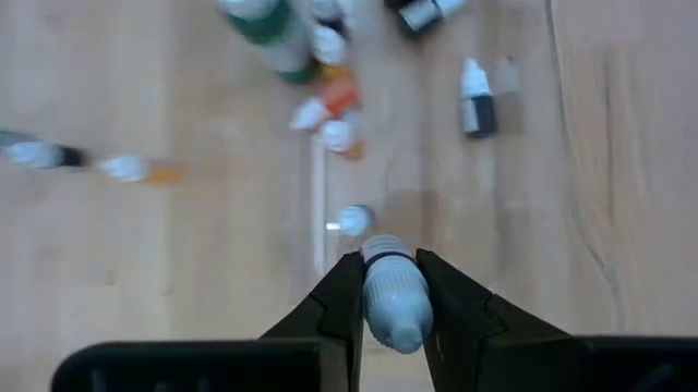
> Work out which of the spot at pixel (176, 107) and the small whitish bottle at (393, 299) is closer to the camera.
The small whitish bottle at (393, 299)
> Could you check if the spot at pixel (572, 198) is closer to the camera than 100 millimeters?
Nope
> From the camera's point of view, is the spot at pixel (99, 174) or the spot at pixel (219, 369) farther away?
The spot at pixel (99, 174)
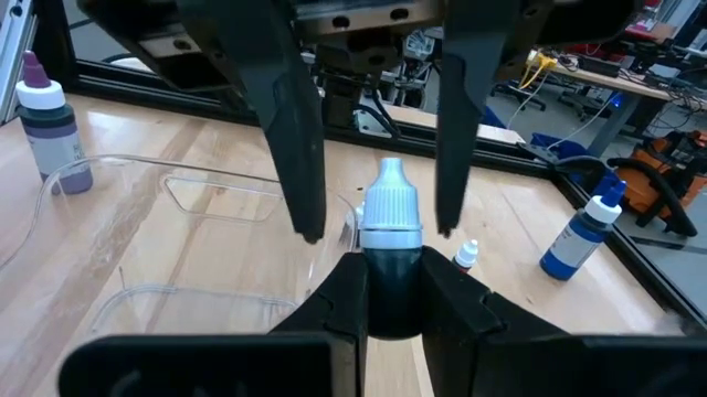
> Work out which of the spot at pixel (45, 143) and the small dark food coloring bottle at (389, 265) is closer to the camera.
The small dark food coloring bottle at (389, 265)
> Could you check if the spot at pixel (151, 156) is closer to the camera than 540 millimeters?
Yep
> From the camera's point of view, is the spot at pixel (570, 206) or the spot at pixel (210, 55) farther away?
The spot at pixel (570, 206)
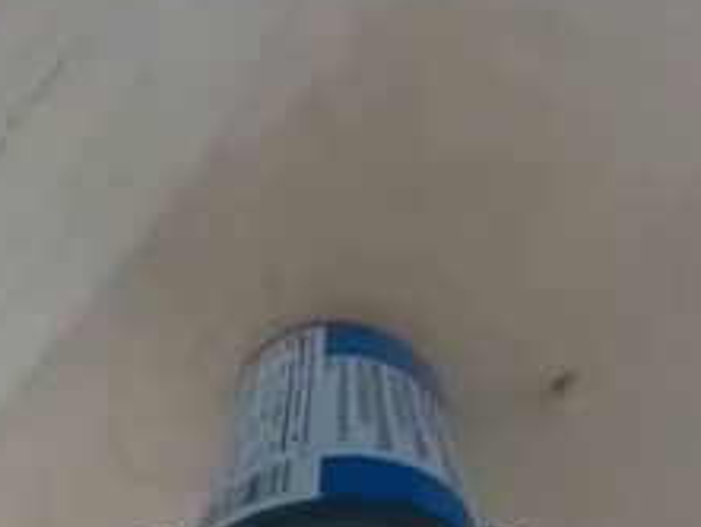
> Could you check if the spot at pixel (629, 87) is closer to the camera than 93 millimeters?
Nope
